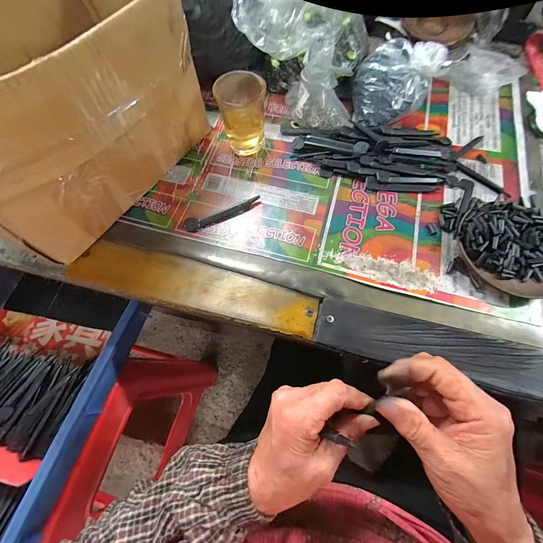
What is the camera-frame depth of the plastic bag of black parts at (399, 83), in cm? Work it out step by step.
Edge pixels: (421, 42), (368, 128)
Real span across the view ≈ 14.3 cm
Span in pixels = √((421 − 368)² + (128 − 42)²) = 101 px
Focal length ≈ 270 px
Depth = focal length × real span / span in pixels = 270 × 14.3 / 101 = 38.2 cm
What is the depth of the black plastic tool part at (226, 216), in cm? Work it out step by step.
Edge pixels: (184, 227), (260, 202)
Real span across the view ≈ 10.0 cm
Span in pixels = √((260 − 184)² + (227 − 202)²) = 80 px
Depth = focal length × real span / span in pixels = 270 × 10.0 / 80 = 33.8 cm
